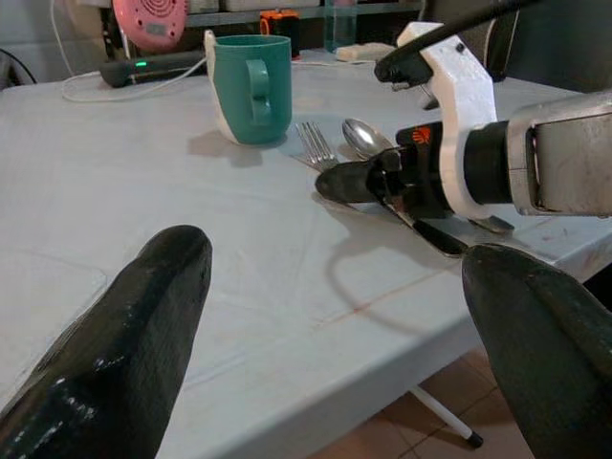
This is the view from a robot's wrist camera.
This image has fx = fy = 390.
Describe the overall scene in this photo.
A robot gripper is reaching toward some metal cutlery on a white table, with the dark fingers of another gripper in the foreground. A green mug stands behind the cutlery, and various items, including a pink object, are at the back. A tiled floor shows below the table's edge.
Please verify whether the lens is less than 40 cm from the point at (339, 177). Write 1 for yes and 0 for no.
1
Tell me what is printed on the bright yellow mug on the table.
The mug on the table is green, not yellow.
In this picture, how far from the camera is the point at (311, 143)? Report lengths in centimeters. No need to be exact. Leave out the unit.
38
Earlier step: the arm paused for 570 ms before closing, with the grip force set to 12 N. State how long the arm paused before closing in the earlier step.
570 ms
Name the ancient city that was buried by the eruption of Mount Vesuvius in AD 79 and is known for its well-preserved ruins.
Pompeii was buried by the eruption of Mount Vesuvius in AD 79.
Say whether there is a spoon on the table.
Yes, there is.
